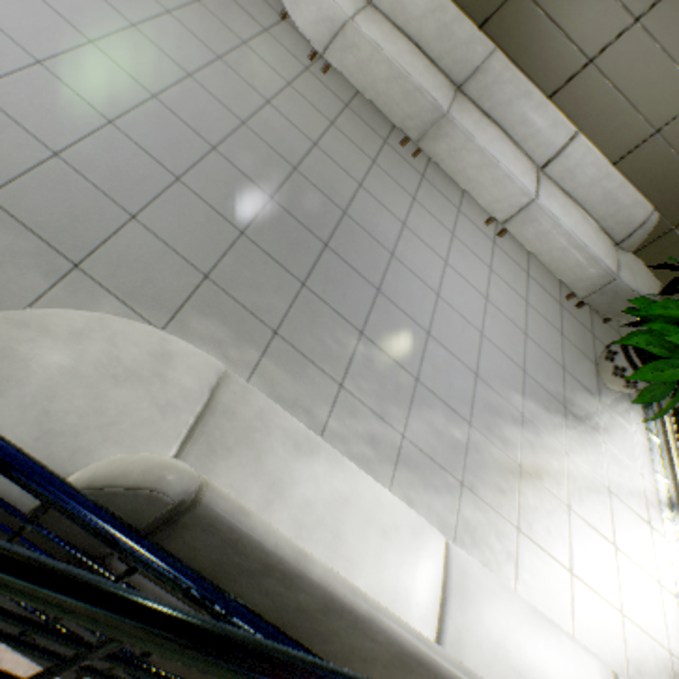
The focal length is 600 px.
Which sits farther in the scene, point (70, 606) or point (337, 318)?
point (337, 318)

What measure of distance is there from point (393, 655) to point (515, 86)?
219 inches

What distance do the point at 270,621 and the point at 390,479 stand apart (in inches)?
77.3

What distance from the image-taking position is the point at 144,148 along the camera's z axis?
3.49 m

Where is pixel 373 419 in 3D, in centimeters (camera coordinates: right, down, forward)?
(20, 45, 358)

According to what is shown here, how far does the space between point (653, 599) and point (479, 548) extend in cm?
182

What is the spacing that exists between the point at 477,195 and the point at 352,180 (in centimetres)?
164

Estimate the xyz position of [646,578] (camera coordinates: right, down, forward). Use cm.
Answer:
(225, 173, 459)

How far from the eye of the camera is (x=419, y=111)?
5476 mm

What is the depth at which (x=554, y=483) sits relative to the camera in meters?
4.46

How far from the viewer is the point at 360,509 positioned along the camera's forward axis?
2336mm

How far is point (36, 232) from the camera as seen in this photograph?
2.76 m

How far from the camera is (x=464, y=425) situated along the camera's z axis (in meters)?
4.13

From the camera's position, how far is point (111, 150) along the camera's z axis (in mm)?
3315

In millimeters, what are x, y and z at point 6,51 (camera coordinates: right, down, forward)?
(-1853, -1610, 3181)

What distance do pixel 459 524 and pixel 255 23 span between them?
4.50 m

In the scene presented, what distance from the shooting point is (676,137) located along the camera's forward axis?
5.83 meters

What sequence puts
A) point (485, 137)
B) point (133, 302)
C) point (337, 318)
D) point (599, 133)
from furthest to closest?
1. point (599, 133)
2. point (485, 137)
3. point (337, 318)
4. point (133, 302)

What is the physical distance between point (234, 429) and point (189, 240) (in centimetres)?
156

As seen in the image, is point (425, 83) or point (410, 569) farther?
point (425, 83)

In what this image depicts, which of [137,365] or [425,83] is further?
[425,83]

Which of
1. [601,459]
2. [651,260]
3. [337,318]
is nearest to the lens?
[337,318]

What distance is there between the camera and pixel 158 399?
6.62ft
